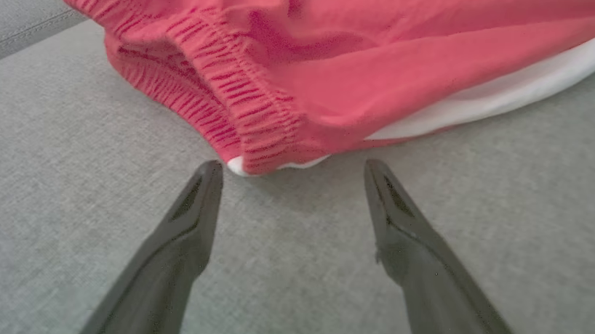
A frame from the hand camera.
the garment at (337,50) observed depth: 18 cm
the garment at (337,50) ↔ pixel (278,15) distance: 4 cm
pixel (345,77) distance from lens: 17 cm
